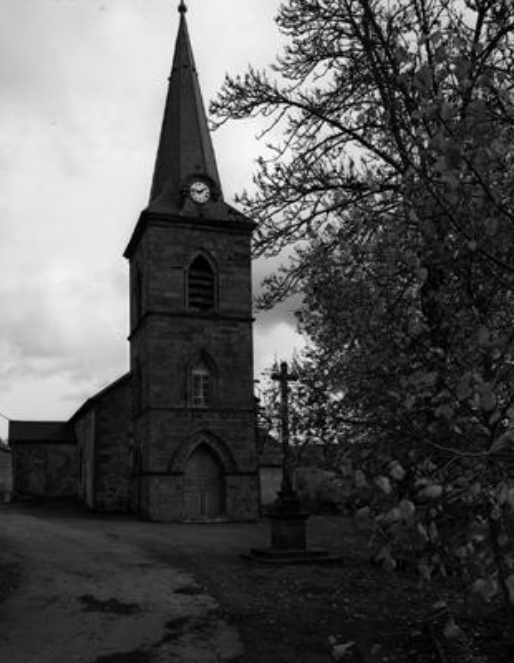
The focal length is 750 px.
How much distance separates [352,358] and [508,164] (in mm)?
3120

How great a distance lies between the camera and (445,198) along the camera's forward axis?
14.2 feet

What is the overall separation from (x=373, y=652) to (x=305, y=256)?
5609 mm

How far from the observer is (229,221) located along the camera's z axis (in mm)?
31134

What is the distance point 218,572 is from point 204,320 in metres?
16.3

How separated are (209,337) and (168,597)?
18565mm

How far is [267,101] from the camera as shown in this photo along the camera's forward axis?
1150cm

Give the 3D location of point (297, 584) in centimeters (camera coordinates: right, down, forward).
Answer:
(77, 479, 1409)

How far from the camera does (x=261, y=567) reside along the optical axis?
16.2m

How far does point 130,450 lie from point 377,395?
27.4 meters

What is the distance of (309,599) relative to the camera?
498 inches

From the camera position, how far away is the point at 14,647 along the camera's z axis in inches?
362

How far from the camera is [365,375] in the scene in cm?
713

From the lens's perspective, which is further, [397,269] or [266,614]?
[266,614]

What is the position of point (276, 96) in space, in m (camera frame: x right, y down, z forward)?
(0.28, -3.52, 11.47)

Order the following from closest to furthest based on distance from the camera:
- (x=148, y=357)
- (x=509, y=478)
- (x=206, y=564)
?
1. (x=509, y=478)
2. (x=206, y=564)
3. (x=148, y=357)

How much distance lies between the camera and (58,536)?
2103cm

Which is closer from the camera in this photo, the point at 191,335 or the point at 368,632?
the point at 368,632

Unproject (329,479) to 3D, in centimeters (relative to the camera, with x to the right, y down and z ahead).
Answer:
(39, 81, 409)

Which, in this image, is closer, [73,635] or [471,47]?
[471,47]

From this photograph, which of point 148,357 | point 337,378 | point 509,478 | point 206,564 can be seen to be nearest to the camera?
point 509,478

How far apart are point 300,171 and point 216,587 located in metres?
7.66

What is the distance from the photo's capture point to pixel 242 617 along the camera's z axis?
36.7 ft
